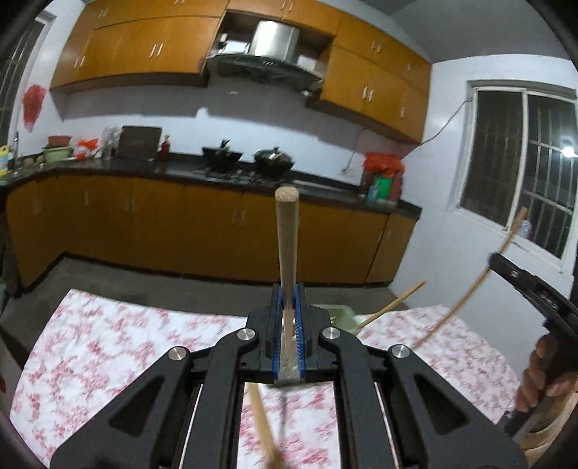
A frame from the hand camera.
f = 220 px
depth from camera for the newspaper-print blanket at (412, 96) I'd need a view that shows the newspaper-print blanket, and this one doesn't.
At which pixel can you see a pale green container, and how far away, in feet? (340, 312), 1.2 ft
